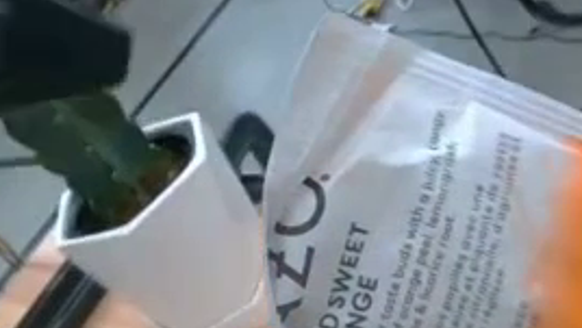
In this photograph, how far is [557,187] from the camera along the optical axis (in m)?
0.12

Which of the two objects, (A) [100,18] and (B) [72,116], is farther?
(B) [72,116]

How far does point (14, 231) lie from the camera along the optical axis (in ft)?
9.62

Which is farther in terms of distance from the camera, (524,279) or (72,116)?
(72,116)

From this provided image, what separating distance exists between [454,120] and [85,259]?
413 mm

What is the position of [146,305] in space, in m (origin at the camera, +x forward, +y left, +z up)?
(0.520, 0.110, -0.107)

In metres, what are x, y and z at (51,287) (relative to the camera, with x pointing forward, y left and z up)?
(0.699, 0.249, -0.127)

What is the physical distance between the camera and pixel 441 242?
0.12 meters

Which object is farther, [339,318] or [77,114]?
[77,114]

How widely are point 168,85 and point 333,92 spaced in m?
3.23

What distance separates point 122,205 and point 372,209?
405mm

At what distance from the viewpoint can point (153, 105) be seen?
3.19 metres

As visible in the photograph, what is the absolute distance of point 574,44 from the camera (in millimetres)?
1976

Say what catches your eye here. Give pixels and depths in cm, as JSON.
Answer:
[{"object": "white pot", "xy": [170, 229], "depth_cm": 47.2}]

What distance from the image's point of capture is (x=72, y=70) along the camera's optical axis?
0.452 ft

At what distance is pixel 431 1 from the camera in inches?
101.72

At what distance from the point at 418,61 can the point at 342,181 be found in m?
0.02

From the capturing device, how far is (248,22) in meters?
3.30
